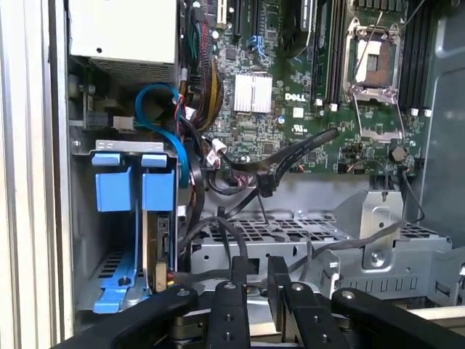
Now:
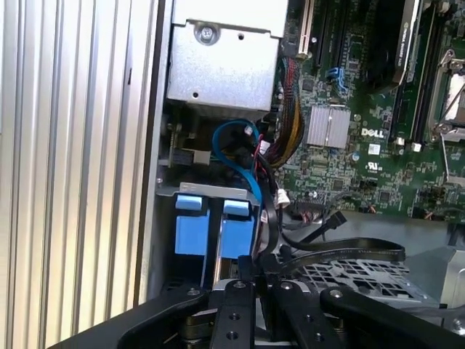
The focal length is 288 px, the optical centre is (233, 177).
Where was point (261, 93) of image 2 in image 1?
[164, 46]
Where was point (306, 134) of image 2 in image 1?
[233, 101]
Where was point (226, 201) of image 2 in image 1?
[144, 155]
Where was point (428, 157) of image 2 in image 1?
[346, 116]
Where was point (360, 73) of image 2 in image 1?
[279, 41]
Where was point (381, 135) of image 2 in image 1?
[303, 99]
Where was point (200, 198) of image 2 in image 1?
[117, 155]
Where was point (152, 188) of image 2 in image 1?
[64, 146]
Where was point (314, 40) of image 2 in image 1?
[231, 10]
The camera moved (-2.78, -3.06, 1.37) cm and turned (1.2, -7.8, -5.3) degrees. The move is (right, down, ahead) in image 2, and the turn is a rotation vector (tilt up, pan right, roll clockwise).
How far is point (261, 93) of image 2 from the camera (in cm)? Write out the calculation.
Same point in image 1: (164, 46)
Lens distortion: small
Without the rotation = (164, 46) rotated by (-1.2, 7.8, 5.3) degrees = (216, 52)
Parallax in x = 216 - 261 = -45 px
Pixels from centre = 216 - 233 = -17 px
Depth = (focal length * move right - pixels from centre * move ahead) / parallax = (288 * (-2.78) - (-17) * 1.37) / (-45) = (-800.64 - (-23.29)) / (-45) = -777.35 / (-45) = 17.3 cm
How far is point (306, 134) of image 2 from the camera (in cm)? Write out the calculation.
Same point in image 1: (233, 101)
Lens distortion: small
Without the rotation = (233, 101) rotated by (-1.2, 7.8, 5.3) degrees = (279, 109)
Parallax in x = 279 - 306 = -27 px
Pixels from centre = 279 - 233 = 46 px
Depth = (focal length * move right - pixels from centre * move ahead) / parallax = (288 * (-2.78) - 46 * 1.37) / (-27) = (-800.64 - 63.02) / (-27) = -863.66 / (-27) = 32.0 cm
